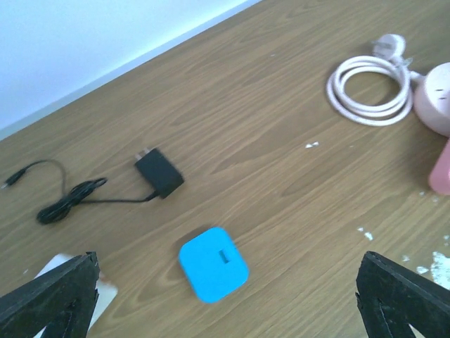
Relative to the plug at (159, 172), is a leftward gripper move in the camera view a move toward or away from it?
toward
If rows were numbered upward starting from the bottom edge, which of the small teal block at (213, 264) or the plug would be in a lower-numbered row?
the small teal block
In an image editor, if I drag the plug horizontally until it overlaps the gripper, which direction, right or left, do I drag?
right
